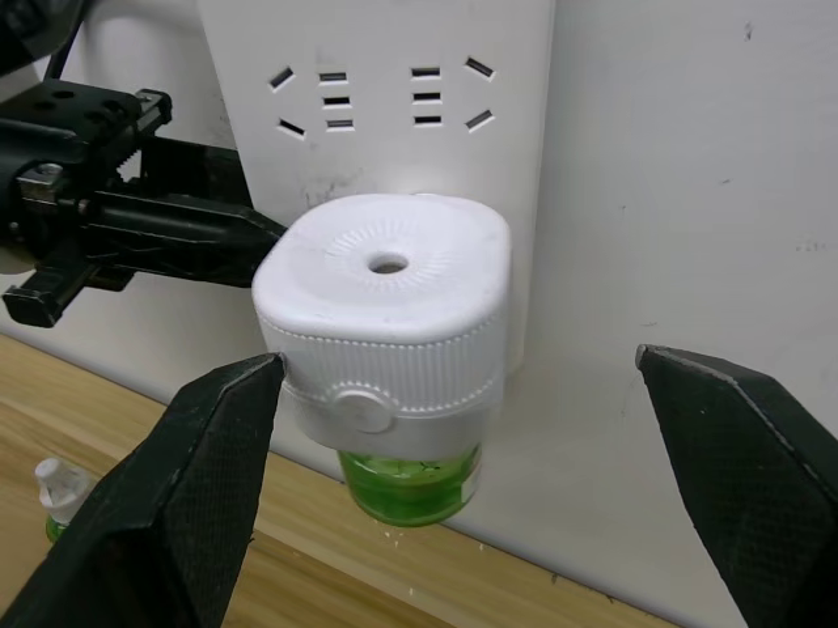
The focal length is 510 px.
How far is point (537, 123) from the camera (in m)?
0.132
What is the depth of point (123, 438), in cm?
39.5
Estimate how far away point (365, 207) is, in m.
0.132
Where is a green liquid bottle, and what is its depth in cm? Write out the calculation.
Location: (409, 493)
Edges: (350, 490), (475, 485)
Apparent size = √((475 − 350)² + (490 − 485)²) = 125 px
Real size ≈ 3.6 cm
Depth = focal length × real size / apparent size = 510 × 3.6 / 125 = 14.7 cm
